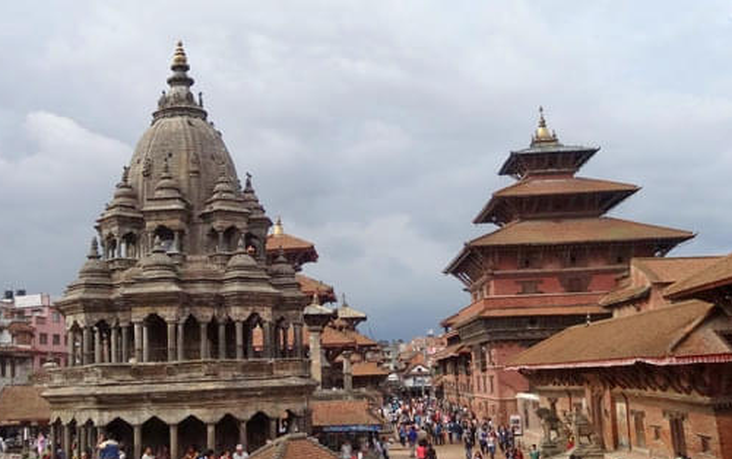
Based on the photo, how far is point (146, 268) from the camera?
81.4ft

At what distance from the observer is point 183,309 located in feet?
80.6

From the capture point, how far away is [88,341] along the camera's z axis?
25.5 m

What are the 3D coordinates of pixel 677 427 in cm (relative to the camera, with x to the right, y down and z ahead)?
(1019, 652, 2597)

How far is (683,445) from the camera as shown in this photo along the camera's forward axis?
25.7 m

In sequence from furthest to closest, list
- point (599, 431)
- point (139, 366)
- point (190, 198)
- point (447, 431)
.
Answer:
point (447, 431), point (599, 431), point (190, 198), point (139, 366)

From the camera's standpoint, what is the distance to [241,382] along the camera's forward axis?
77.0ft

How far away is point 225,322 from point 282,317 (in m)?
2.68

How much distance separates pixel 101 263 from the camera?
2602 centimetres

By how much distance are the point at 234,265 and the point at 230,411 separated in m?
4.93

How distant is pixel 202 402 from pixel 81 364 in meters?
5.34

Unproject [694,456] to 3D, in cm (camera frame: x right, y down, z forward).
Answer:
(1014, 704, 2444)

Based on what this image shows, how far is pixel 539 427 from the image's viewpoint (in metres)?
43.7

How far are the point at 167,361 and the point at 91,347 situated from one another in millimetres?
3427

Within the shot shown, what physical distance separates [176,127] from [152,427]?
37.1 feet

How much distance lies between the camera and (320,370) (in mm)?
46296

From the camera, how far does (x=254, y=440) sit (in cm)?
2512

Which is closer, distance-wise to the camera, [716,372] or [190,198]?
[716,372]

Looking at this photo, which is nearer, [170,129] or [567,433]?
[170,129]

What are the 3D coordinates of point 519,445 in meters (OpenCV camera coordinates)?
(8.42, 11.88, 42.95)

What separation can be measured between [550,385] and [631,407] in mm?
10265

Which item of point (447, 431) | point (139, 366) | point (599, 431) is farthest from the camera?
point (447, 431)

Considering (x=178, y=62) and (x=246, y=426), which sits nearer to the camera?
(x=246, y=426)
